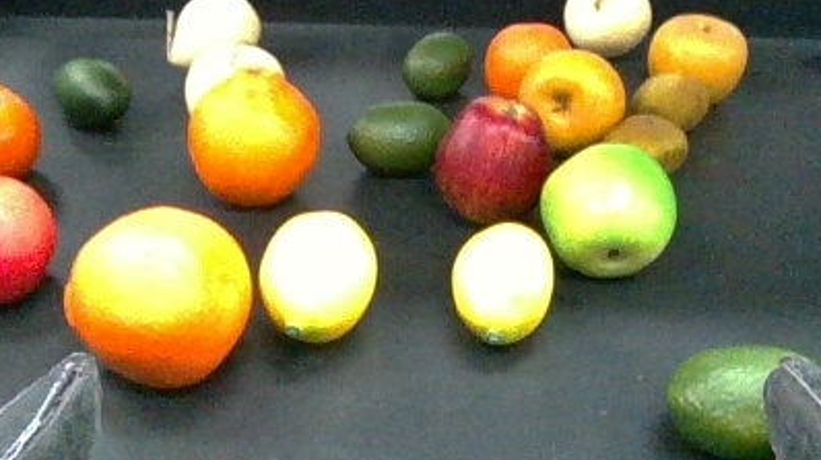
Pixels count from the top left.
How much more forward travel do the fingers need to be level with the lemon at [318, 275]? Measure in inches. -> 12.3 inches forward.
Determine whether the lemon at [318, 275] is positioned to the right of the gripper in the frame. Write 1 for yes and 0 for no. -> 0
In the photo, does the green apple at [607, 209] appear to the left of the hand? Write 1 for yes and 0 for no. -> 0
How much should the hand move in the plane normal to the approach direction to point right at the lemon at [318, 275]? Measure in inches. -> 1.2 inches left, then 8.0 inches down.
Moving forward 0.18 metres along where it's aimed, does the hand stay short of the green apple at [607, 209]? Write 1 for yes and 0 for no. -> 1
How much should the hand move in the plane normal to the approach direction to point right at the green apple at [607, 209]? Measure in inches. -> 5.9 inches right, then 7.6 inches down.
